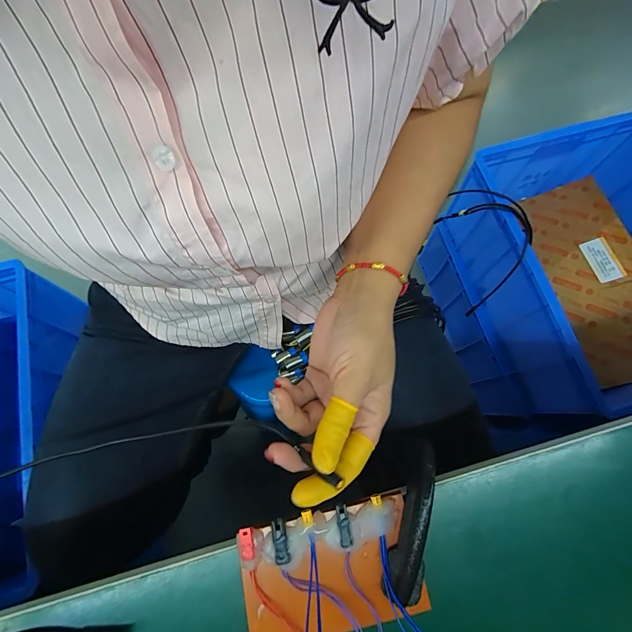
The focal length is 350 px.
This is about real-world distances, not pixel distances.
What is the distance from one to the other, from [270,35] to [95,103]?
9.0 centimetres

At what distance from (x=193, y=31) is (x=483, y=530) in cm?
34.4

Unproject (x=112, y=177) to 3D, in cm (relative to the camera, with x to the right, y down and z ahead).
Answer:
(-10.8, -7.4, 18.6)

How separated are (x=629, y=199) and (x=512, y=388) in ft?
1.703

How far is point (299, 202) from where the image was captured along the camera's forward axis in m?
0.206

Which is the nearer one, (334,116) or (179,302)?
(334,116)

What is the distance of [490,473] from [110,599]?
0.284 meters

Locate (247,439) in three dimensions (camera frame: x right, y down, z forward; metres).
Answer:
(-0.188, 0.336, 0.956)

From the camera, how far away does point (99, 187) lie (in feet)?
0.615

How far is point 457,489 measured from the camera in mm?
259

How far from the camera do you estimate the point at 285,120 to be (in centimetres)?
17.7

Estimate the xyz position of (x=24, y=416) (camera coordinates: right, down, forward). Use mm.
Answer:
(-449, 155, 540)

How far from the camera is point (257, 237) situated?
220mm

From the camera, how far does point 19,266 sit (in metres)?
0.611

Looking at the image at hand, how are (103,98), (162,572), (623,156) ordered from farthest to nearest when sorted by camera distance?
(623,156), (162,572), (103,98)

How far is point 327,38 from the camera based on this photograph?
0.523ft

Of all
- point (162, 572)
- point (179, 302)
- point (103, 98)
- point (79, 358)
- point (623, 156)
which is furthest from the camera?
point (623, 156)

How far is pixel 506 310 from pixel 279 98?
71.7cm

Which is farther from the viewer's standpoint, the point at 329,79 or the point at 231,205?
the point at 231,205

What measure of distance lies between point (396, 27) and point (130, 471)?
1.649 ft

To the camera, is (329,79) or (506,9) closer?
(329,79)

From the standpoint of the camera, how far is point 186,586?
242 mm

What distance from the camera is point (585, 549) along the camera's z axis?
257mm
